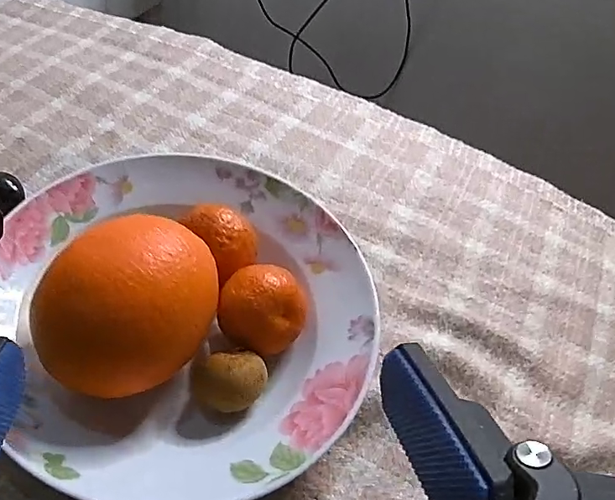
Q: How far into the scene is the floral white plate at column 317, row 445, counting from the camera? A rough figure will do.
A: 0.17 m
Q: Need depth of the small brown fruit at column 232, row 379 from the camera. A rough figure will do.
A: 0.19 m
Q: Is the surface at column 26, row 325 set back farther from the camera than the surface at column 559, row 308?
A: nope
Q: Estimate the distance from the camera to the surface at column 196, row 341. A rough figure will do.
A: 0.18 m
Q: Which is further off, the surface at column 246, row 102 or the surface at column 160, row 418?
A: the surface at column 246, row 102
